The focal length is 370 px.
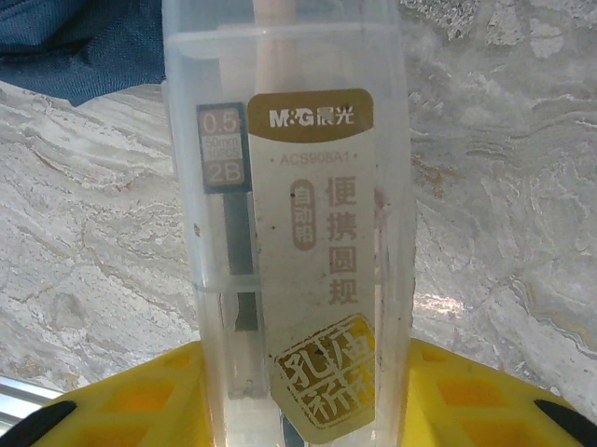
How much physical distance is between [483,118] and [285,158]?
128 millimetres

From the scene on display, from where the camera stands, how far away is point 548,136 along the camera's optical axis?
0.514 ft

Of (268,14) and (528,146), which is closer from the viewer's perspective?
(268,14)

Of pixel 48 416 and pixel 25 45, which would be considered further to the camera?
pixel 25 45

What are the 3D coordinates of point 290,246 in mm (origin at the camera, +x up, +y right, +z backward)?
(-5, -2, -75)

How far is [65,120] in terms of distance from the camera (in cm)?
22.5

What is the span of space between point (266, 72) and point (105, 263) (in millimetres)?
219

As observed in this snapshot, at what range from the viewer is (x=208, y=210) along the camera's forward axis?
76 mm

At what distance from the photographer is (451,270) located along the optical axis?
0.181 m

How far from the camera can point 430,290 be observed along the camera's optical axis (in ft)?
0.612

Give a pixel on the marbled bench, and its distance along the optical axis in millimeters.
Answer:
(494,186), 167 millimeters

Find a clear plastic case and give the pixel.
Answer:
(298, 186)

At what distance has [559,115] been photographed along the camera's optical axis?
0.506 feet

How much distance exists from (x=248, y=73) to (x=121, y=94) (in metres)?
0.174

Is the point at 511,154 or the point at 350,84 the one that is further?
the point at 511,154

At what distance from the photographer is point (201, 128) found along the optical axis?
0.241ft

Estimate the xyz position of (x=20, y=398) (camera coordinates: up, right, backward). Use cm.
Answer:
(-14.5, -23.1, -30.0)

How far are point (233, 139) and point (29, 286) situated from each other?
10.93 inches

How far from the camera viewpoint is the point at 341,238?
0.247 feet
